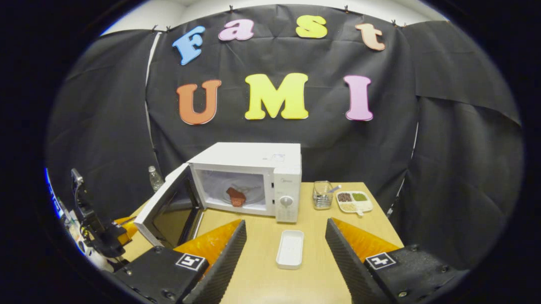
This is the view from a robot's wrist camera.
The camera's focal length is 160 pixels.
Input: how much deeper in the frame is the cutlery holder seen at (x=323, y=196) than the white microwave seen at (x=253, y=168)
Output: 12.8 cm.
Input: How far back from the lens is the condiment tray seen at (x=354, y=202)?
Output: 64.5 cm.
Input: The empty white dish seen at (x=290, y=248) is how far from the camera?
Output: 41.8 cm.
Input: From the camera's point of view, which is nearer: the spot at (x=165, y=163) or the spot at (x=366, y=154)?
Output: The spot at (x=366, y=154).
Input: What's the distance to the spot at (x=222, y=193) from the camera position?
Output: 69.1 cm.
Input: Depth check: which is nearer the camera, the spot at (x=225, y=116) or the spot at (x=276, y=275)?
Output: The spot at (x=276, y=275).
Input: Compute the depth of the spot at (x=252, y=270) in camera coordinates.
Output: 34.6 cm.
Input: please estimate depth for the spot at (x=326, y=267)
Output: 33.8 cm.
